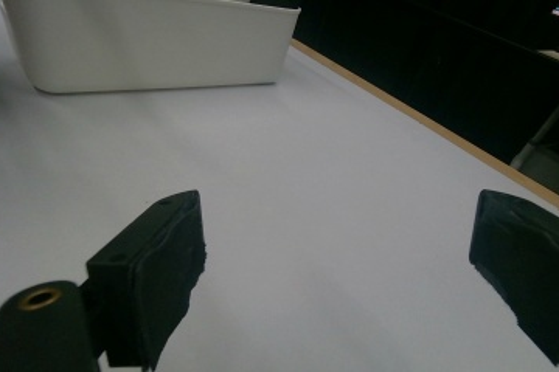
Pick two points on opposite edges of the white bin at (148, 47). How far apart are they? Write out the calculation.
Real size ~ 26.1 cm
Edges: (14, 46), (288, 46)
Apparent size = 288 - 14 = 274 px
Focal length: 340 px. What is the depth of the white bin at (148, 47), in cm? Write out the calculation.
Distance = focal length * real size / apparent size = 340 * 26.1 / 274 = 32.4 cm
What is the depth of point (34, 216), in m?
0.196
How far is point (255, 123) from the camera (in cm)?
35.2
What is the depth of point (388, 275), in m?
0.235
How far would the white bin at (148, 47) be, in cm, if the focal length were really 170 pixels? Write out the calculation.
Distance = focal length * real size / apparent size = 170 * 26.1 / 274 = 16.2 cm
